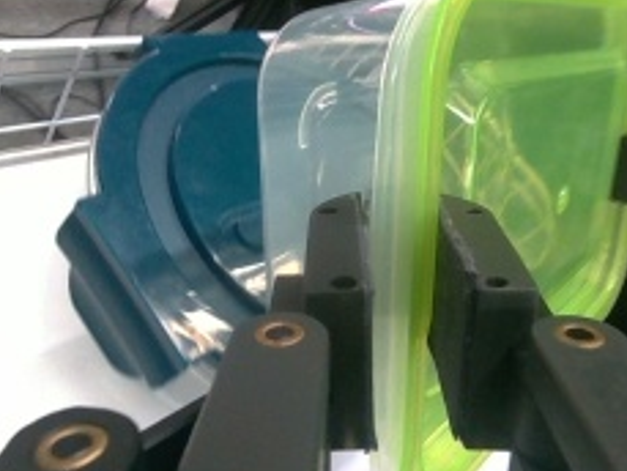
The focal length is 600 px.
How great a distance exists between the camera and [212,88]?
0.204 metres

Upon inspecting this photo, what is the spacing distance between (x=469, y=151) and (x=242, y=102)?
8.1cm

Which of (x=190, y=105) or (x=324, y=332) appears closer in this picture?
(x=324, y=332)

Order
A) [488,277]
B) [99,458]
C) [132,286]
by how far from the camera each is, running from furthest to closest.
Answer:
1. [132,286]
2. [488,277]
3. [99,458]

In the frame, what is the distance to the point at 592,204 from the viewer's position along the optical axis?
21.2 cm

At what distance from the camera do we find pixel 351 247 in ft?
0.317

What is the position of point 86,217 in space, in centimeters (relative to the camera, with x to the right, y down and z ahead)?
(-5.9, -0.4, 15.9)

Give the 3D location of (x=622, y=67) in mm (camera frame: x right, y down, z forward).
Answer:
(106, -58, 199)

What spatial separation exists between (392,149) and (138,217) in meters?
0.090

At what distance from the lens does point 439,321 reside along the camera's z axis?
3.86 inches

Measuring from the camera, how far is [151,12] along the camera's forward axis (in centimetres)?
189.3

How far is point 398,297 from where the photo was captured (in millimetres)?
102

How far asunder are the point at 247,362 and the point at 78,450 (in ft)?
0.065

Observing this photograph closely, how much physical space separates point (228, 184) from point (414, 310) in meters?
0.098

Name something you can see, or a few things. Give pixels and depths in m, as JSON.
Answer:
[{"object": "box", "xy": [502, 165], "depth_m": 0.185}]

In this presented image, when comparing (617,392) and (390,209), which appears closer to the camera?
(617,392)

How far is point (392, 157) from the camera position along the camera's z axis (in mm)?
101

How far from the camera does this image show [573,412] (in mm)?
63
